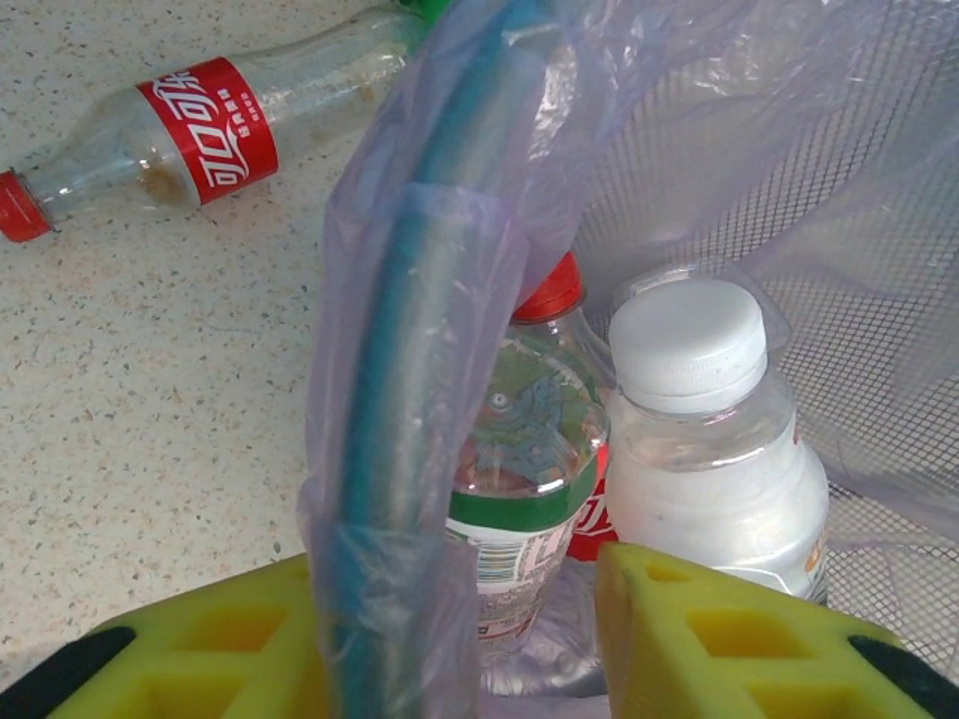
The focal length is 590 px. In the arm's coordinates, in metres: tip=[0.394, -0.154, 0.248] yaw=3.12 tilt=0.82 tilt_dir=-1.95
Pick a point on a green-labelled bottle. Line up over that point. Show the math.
Green-labelled bottle: pixel (517, 496)
Where the gripper would land: (334, 540)
Offset right in the image: about 0.026 m
Offset up in the image: about 0.015 m
Image right, in the arm's axes = (cos(yaw), sin(yaw)) = (cos(3.12), sin(3.12)) = (-1.000, 0.022)
Image up, in the arm's axes = (-sin(yaw), cos(yaw)) = (-0.022, -1.000)
Move = offset right * image right + offset up * image up = 0.026 * (-1.000, 0.022) + 0.015 * (-0.022, -1.000) = (-0.026, -0.014) m
New position = tip + move = (0.394, -0.154) + (-0.026, -0.014) = (0.368, -0.168) m
Length of the move = sqrt((-0.026)^2 + (-0.014)^2) = 0.030 m
Lined up to begin with (within 0.02 m)? 0.030 >= 0.02, so no
